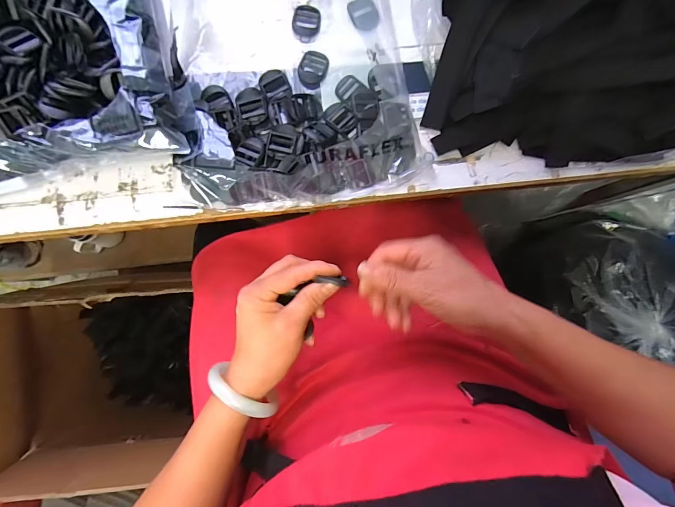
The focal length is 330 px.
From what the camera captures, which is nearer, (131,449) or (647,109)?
(647,109)

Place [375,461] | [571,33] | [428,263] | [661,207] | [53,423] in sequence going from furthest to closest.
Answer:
[53,423] > [661,207] > [571,33] > [428,263] > [375,461]

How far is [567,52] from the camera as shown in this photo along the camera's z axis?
33.4 cm

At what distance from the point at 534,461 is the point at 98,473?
783mm

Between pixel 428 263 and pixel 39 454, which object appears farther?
pixel 39 454

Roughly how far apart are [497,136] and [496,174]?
0.042 metres

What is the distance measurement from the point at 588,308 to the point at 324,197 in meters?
0.614

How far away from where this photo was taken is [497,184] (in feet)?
1.230

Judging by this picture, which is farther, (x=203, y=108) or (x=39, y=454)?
(x=39, y=454)

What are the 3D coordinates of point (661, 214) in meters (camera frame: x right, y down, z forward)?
(0.675, -0.081, 0.684)

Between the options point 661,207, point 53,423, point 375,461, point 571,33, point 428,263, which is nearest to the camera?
point 375,461

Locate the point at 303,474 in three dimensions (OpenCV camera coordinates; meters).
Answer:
(-0.024, 0.155, 0.231)

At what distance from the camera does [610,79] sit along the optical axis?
0.335m

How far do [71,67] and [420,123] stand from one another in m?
0.366

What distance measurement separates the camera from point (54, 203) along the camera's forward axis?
0.356 m

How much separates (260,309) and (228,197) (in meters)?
0.141

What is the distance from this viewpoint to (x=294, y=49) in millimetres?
385

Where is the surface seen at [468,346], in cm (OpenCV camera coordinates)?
(13.3, 9.4, 33.4)

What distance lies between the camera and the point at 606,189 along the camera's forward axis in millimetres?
617

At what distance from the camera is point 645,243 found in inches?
27.11

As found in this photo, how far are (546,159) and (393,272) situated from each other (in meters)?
0.242

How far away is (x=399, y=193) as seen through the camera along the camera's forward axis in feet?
1.221

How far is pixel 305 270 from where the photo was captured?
292 mm
